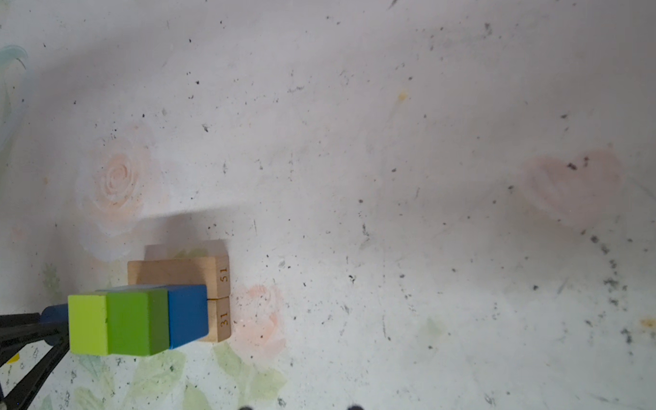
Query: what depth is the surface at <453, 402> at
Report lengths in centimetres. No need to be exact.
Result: Approx. 16 cm.
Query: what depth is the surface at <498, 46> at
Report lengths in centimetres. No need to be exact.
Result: Approx. 17 cm.
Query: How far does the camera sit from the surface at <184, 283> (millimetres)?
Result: Approx. 196 mm.
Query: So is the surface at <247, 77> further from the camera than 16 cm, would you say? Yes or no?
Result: Yes.
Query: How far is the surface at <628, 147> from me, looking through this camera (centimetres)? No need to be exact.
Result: Approx. 15 cm.
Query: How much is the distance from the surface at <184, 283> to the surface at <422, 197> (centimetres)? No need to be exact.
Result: Approx. 15 cm.
